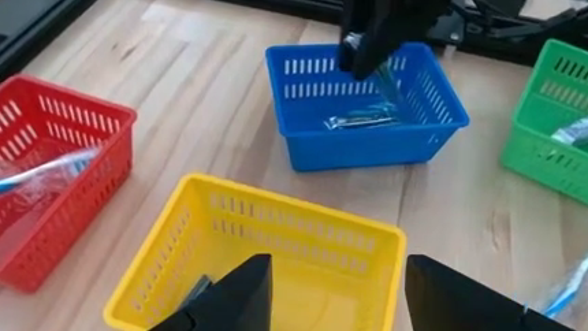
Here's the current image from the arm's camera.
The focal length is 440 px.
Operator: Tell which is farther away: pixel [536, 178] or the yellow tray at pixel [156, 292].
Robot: I'd go with pixel [536, 178].
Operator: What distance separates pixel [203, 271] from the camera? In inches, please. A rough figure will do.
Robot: Approximately 12 inches.
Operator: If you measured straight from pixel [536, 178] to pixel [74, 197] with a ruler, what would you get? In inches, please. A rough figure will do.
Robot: My estimate is 15 inches.
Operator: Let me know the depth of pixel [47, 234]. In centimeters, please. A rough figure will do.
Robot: I'd estimate 28 centimeters.
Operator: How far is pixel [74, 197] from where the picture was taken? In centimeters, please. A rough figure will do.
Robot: Pixel [74, 197] sits about 30 centimeters away.
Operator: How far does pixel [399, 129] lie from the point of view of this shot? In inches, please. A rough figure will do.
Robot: Close to 14 inches.
